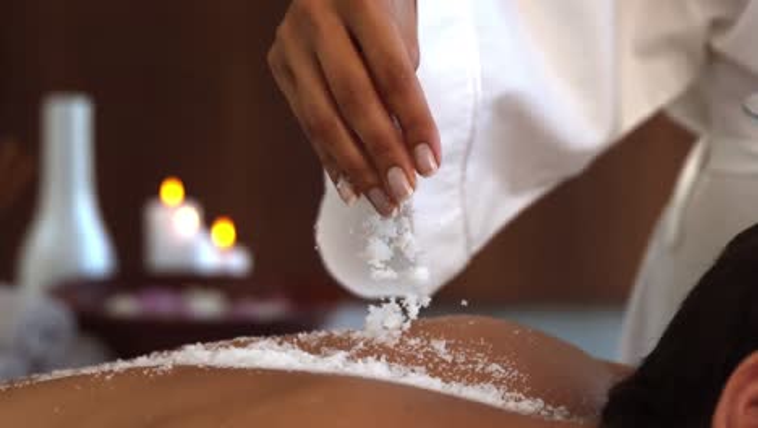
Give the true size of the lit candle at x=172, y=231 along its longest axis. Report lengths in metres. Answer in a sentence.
The overall length of the lit candle at x=172, y=231 works out to 0.09 m.

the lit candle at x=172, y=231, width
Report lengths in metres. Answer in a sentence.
The lit candle at x=172, y=231 is approximately 0.05 m in width.

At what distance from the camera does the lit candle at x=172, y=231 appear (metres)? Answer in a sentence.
The camera sees the lit candle at x=172, y=231 at a depth of 1.81 m.

